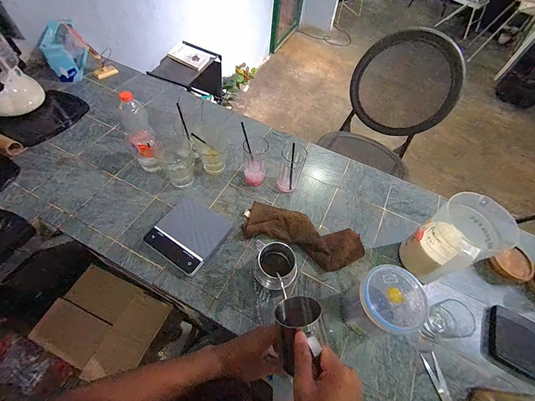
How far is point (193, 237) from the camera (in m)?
0.620
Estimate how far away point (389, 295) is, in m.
0.466
